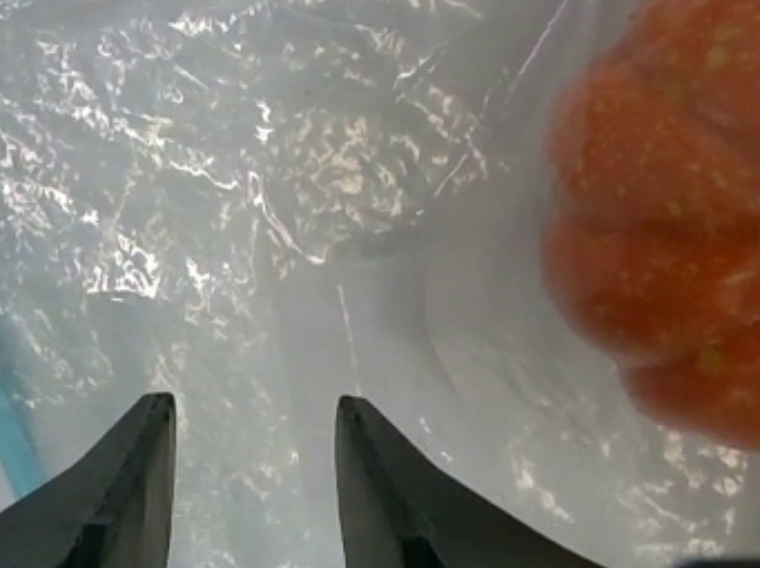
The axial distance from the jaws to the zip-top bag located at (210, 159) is 6.8cm.
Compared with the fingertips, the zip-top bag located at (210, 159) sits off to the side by 1.0cm left.
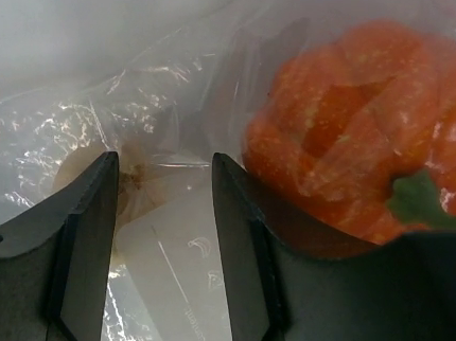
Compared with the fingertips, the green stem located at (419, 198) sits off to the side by 6.4cm right.
